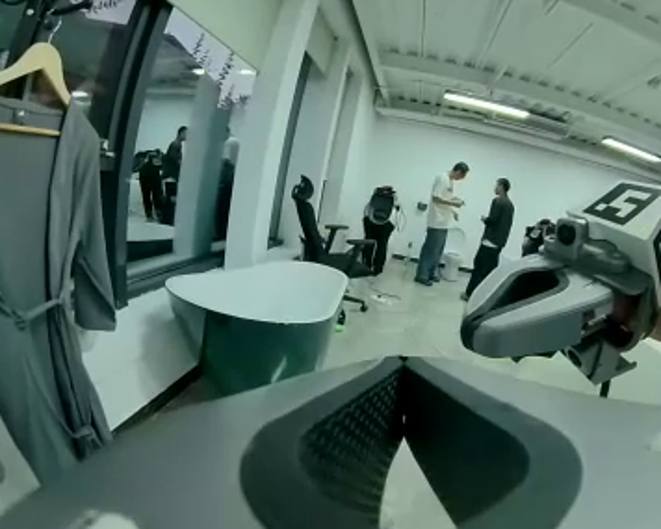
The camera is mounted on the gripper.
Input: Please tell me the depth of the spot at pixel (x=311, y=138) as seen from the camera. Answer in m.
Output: ~2.48 m
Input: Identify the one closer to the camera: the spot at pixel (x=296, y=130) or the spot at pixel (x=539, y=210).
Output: the spot at pixel (x=296, y=130)
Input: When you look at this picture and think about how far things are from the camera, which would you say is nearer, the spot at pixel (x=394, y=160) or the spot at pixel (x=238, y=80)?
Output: the spot at pixel (x=238, y=80)
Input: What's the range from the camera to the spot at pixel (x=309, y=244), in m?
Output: ~2.18 m
